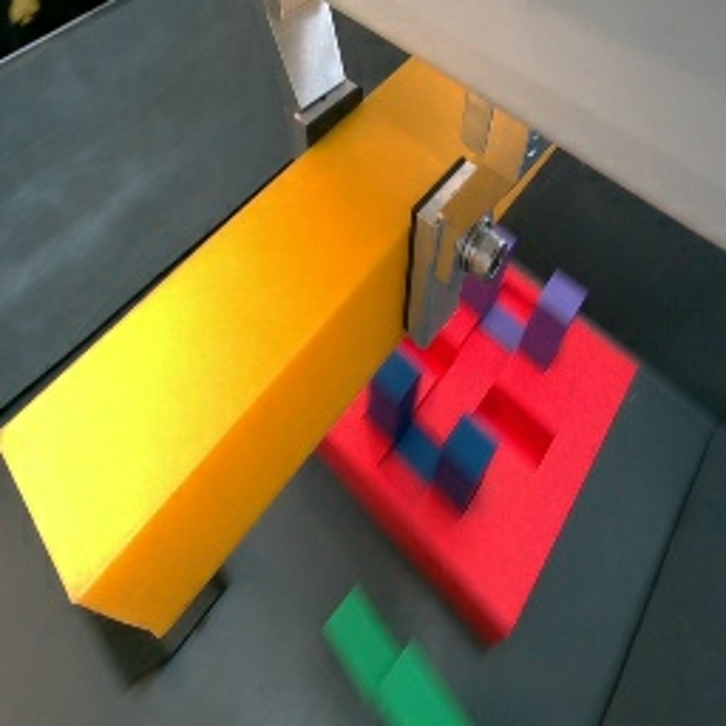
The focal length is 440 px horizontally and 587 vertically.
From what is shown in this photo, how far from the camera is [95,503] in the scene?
8.8cm

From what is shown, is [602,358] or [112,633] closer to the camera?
[112,633]

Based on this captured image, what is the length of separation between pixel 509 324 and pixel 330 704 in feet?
0.998

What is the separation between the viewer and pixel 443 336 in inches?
16.80

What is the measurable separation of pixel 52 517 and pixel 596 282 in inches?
20.02

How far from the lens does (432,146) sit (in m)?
0.131

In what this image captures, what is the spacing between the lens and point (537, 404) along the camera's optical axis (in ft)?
1.291

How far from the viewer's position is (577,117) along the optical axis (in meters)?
0.064

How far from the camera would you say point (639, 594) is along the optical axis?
1.250ft

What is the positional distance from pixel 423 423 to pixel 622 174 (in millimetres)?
339

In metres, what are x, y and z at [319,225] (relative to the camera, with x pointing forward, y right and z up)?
(0.119, -0.010, 0.028)

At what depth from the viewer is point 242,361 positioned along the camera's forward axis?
101mm

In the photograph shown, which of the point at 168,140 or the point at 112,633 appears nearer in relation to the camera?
the point at 112,633

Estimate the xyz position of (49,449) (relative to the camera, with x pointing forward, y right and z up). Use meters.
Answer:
(0.094, -0.065, -0.014)

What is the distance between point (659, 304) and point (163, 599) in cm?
49.0

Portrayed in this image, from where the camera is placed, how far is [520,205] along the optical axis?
1.632ft

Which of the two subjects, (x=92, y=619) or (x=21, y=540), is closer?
(x=92, y=619)

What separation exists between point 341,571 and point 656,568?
0.280 m

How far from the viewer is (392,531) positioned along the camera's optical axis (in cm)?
39.1

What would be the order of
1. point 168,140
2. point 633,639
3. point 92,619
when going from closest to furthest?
point 92,619 < point 633,639 < point 168,140

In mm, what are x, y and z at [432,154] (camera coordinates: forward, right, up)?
(130, 23, 46)

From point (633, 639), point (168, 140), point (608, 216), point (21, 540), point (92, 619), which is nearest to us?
point (92, 619)

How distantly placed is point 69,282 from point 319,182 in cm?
45.4
